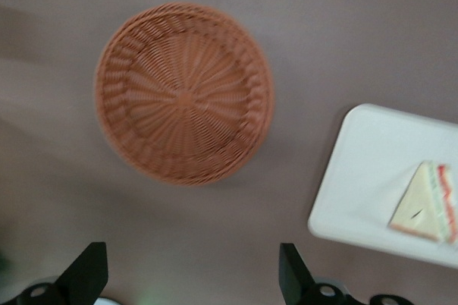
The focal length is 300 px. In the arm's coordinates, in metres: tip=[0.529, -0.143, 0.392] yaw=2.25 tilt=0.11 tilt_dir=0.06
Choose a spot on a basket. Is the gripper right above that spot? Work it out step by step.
Basket: at (186, 99)
Where the gripper would land: (222, 129)
Error right in the image ≈ -0.063 m
Error up in the image ≈ 0.052 m
Image right, in the arm's axes = (cos(yaw), sin(yaw)) = (cos(2.25), sin(2.25)) = (-0.628, 0.778)
Image up, in the arm's axes = (-sin(yaw), cos(yaw)) = (-0.778, -0.628)
Move = error right × image right + error up × image up = -0.063 × (-0.628, 0.778) + 0.052 × (-0.778, -0.628) = (-0.001, -0.082) m
Goal = tip + move = (0.529, -0.143) + (-0.001, -0.082) = (0.528, -0.225) m
Length of the move = √((-0.001)² + (-0.082)²) = 0.082 m
Lined up (within 0.02 m)? 0.082 ≥ 0.02, so no
